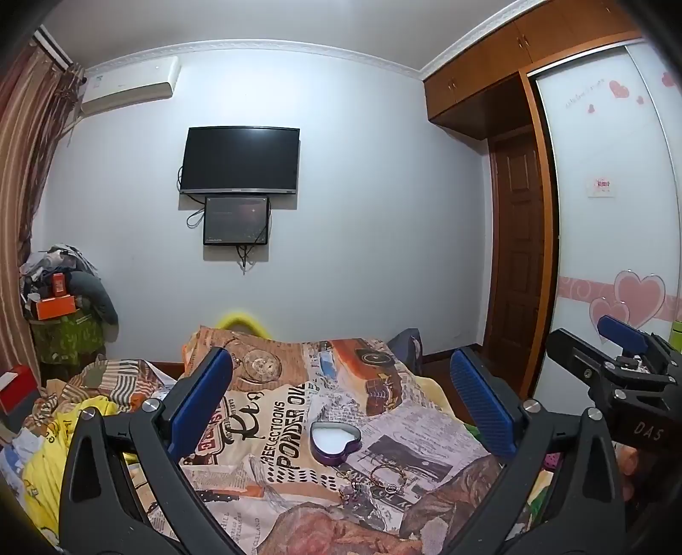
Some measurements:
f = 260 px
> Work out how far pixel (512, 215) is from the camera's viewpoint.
1.86 m
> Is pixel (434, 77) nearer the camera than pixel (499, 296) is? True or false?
true
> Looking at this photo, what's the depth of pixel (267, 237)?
1.58 m
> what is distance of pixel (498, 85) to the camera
1.11 m
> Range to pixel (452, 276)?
2.08 m
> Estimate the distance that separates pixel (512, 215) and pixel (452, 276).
0.77 m
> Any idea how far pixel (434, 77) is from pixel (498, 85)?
0.75 m
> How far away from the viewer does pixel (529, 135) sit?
1.54 m
